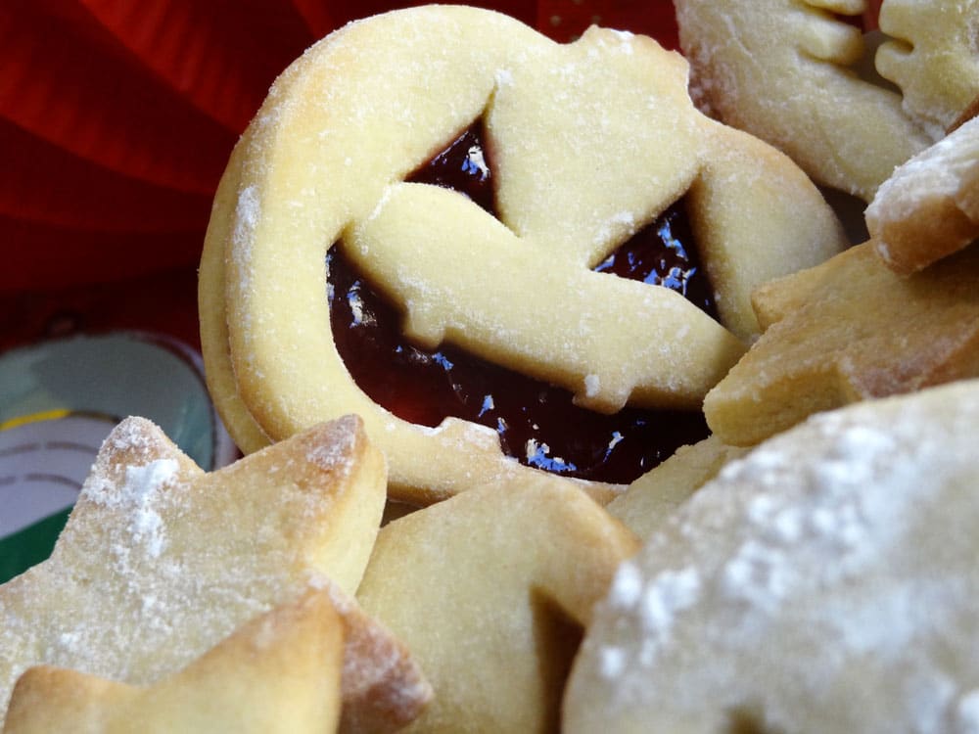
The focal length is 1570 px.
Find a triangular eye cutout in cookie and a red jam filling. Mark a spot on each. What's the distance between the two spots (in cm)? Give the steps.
Triangular eye cutout in cookie: at (665, 258), depth: about 15.0 cm
Red jam filling: at (500, 388), depth: about 14.4 cm
Offset in the image plane: about 2.0 cm
Depth offset = 15.0 - 14.4 = 0.6 cm
Straight-line distance = sqrt(offset in the image plane^2 + depth offset^2) = sqrt(2.0^2 + 0.6^2) = 2.1 cm
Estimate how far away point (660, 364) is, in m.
0.142
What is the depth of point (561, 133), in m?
0.148
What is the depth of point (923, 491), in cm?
9.7
